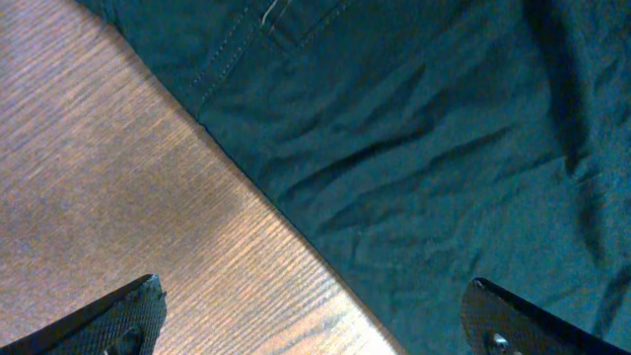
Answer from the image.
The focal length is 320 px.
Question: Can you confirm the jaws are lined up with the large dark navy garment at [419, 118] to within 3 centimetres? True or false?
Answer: False.

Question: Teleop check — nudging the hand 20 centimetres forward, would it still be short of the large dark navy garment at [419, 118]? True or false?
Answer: False.

